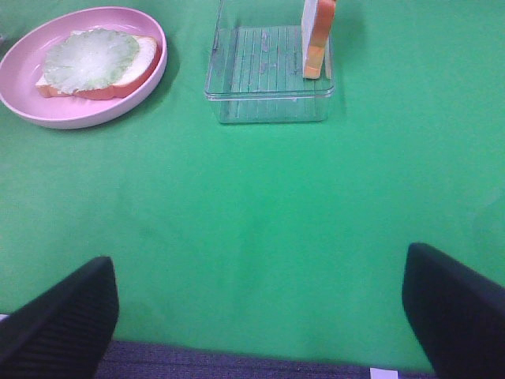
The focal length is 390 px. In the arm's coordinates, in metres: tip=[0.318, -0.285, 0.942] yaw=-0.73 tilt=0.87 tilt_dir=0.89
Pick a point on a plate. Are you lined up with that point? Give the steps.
Plate: pixel (71, 112)
Spot straight below the gripper: (259, 348)
Gap right in the picture ≈ -0.213 m
Gap up in the picture ≈ 0.255 m
Picture right, in the arm's axes = (cos(yaw), sin(yaw)) = (cos(-0.73), sin(-0.73)) = (0.745, -0.667)
Picture up, in the arm's axes = (-sin(yaw), cos(yaw)) = (0.667, 0.745)
Move = gap right × picture right + gap up × picture up = -0.213 × (0.745, -0.667) + 0.255 × (0.667, 0.745) = (0.011, 0.332) m
New position = tip + move = (0.318, -0.285) + (0.011, 0.332) = (0.329, 0.047) m
Length of the move = √(0.011² + 0.332²) = 0.332 m
Lined up (within 0.02 m)? 0.332 ≥ 0.02, so no
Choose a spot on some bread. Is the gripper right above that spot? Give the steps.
Bread: pixel (318, 16)
Spot straight below the gripper: (259, 348)
Gap right in the picture ≈ 0.062 m
Gap up in the picture ≈ 0.295 m
Picture right, in the arm's axes = (cos(yaw), sin(yaw)) = (cos(-0.73), sin(-0.73)) = (0.745, -0.667)
Picture up, in the arm's axes = (-sin(yaw), cos(yaw)) = (0.667, 0.745)
Move = gap right × picture right + gap up × picture up = 0.062 × (0.745, -0.667) + 0.295 × (0.667, 0.745) = (0.243, 0.178) m
New position = tip + move = (0.318, -0.285) + (0.243, 0.178) = (0.561, -0.107) m
Length of the move = √(0.243² + 0.178²) = 0.301 m
Lined up (within 0.02 m)? 0.301 ≥ 0.02, so no
